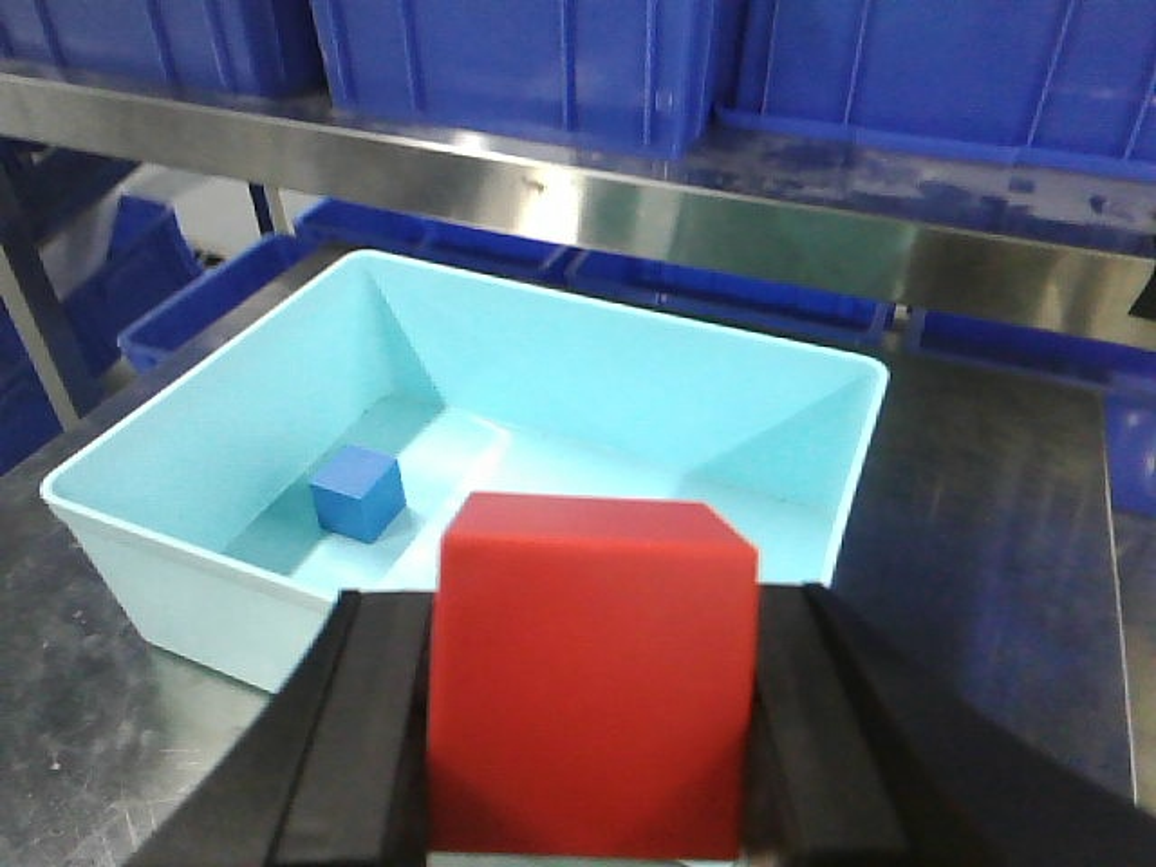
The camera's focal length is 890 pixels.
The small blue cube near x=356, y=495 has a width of 5.6 centimetres.
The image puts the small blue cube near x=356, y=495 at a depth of 46.6 centimetres.
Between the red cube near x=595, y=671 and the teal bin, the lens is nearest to the red cube.
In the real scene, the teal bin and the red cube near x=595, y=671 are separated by 39.1 centimetres, point to point.
